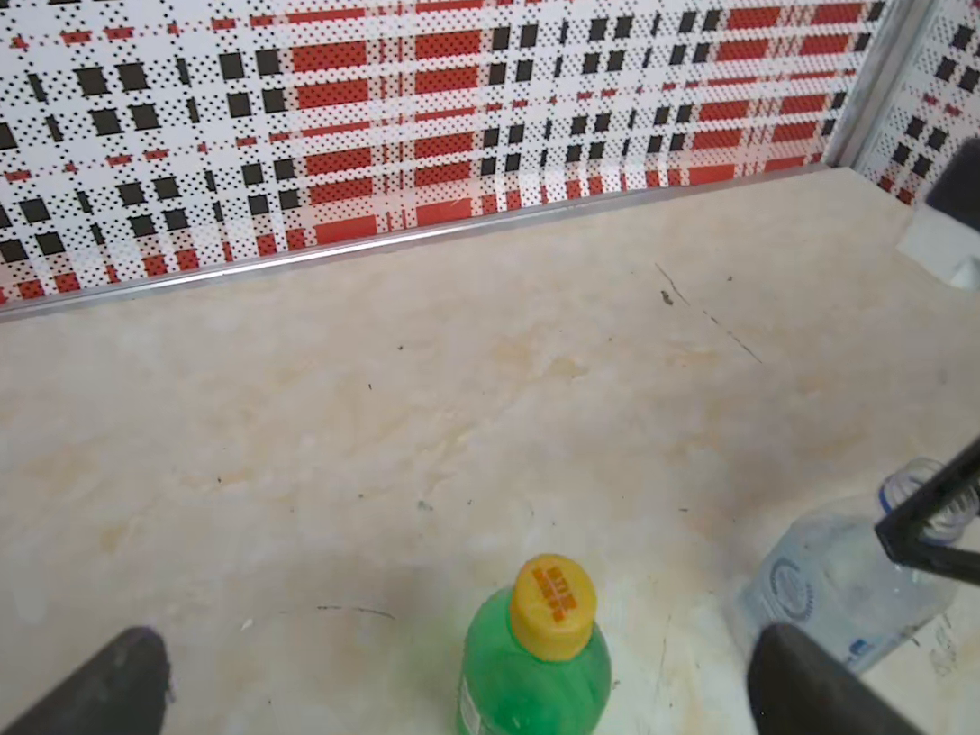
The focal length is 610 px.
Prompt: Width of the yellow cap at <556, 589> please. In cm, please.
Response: 2.9 cm

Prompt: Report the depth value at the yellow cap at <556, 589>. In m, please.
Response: 0.218 m

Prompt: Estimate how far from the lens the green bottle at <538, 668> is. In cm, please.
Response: 22.6 cm

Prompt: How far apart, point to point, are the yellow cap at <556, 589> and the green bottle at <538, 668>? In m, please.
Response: 0.033 m

